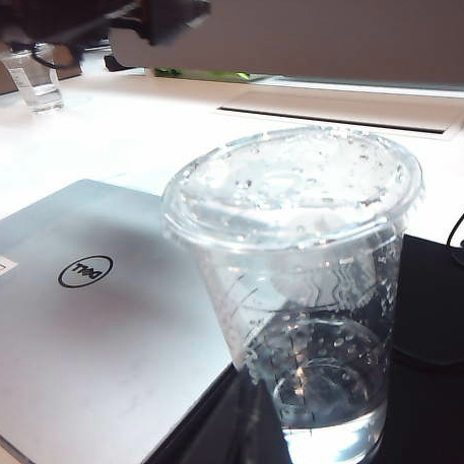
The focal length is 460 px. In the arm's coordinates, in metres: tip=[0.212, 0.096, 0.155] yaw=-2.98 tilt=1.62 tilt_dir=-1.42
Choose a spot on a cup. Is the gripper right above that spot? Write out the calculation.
Cup: pixel (291, 215)
Where the gripper would land: below the picture
Gap right in the picture ≈ 0.008 m
Gap up in the picture ≈ 0.063 m
Picture right, in the arm's axes = (cos(yaw), sin(yaw)) = (cos(-2.98), sin(-2.98)) = (-0.987, -0.161)
Picture up, in the arm's axes = (-sin(yaw), cos(yaw)) = (0.161, -0.987)
Move = gap right · picture right + gap up · picture up = 0.008 · (-0.987, -0.161) + 0.063 · (0.161, -0.987) = (0.002, -0.063) m
Target = tip + move = (0.212, 0.096) + (0.002, -0.063) = (0.214, 0.033) m
Distance to move = √(0.002² + (-0.063)²) = 0.063 m
Lined up (within 0.02 m)? 0.063 ≥ 0.02, so no
